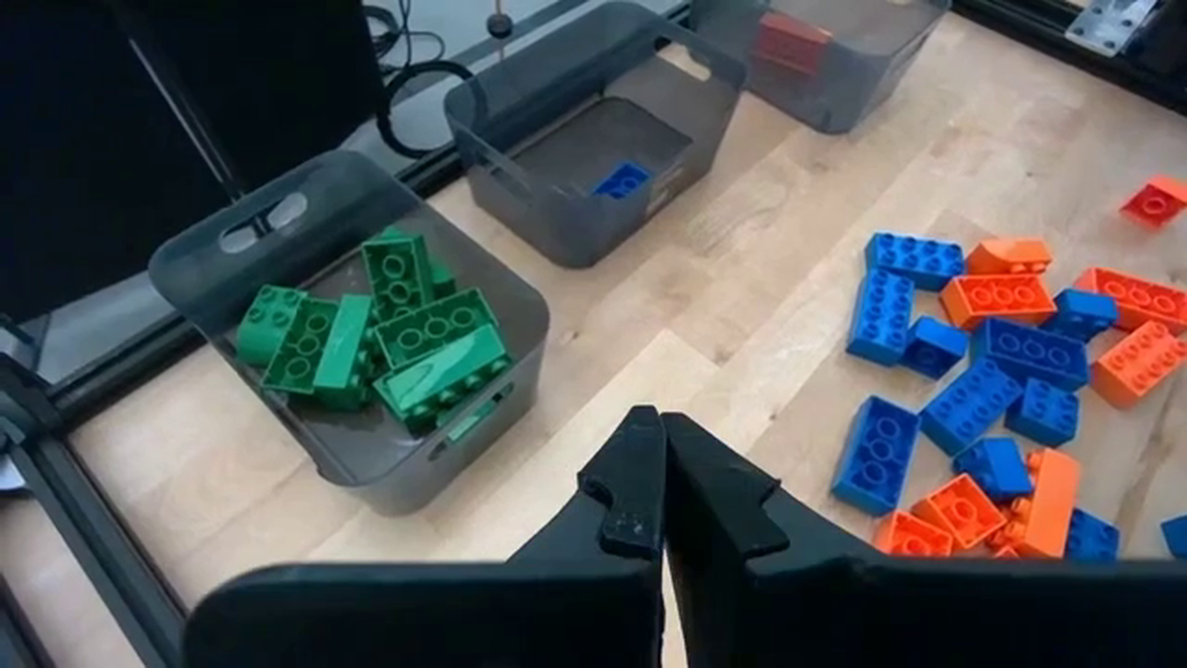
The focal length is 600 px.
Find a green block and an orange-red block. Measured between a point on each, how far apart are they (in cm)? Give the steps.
Green block: pixel (421, 390), depth: about 31.4 cm
Orange-red block: pixel (1147, 299), depth: about 41.8 cm
Difference across the image: about 48.1 cm
Depth difference = 41.8 - 31.4 = 10.4 cm
Total distance = sqrt(difference across the image^2 + depth difference^2) = sqrt(48.1^2 + 10.4^2) = 49.2 cm
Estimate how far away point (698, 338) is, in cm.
40.9
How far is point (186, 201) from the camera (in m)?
1.319
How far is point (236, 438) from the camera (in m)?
0.355
